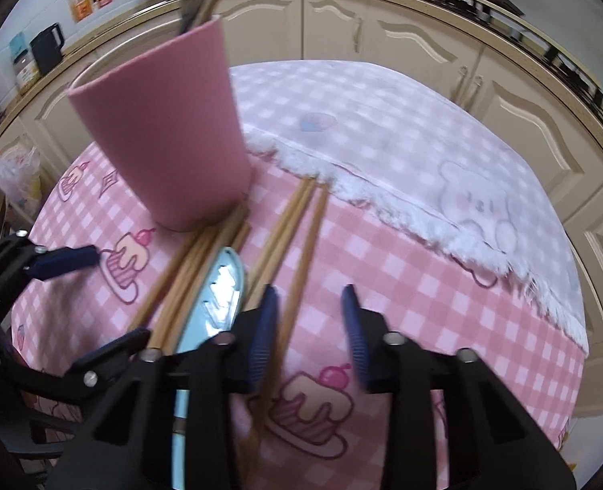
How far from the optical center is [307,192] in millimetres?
154

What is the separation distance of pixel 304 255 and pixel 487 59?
0.61 m

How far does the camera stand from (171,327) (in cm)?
11.9

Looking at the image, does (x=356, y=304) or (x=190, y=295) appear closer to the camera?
(x=356, y=304)

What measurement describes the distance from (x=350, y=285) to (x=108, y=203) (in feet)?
0.65

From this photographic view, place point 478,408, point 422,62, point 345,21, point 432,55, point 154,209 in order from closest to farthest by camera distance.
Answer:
1. point 478,408
2. point 154,209
3. point 432,55
4. point 422,62
5. point 345,21

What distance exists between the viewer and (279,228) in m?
0.14

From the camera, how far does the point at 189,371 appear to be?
0.07 metres

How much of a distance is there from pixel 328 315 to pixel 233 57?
110.8cm

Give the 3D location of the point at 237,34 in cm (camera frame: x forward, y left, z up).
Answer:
(70.7, 27.2, 84.4)

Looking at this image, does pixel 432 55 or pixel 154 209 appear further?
pixel 432 55

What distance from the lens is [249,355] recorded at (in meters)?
0.08

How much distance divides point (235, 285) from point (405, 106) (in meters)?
0.22

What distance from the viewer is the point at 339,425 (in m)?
0.10

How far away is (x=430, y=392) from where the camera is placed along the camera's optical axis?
0.176 feet

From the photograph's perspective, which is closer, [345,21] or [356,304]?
[356,304]

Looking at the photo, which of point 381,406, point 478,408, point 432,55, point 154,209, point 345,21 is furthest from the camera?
point 345,21

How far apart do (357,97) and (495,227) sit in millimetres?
170

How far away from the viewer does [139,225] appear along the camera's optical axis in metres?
0.15

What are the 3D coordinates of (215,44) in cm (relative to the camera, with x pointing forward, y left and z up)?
(7.2, 3.6, 8.1)

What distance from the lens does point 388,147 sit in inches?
6.79

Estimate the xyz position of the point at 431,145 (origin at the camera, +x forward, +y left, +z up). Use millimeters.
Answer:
(175, -109, 82)

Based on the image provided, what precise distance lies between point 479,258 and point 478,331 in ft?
0.15
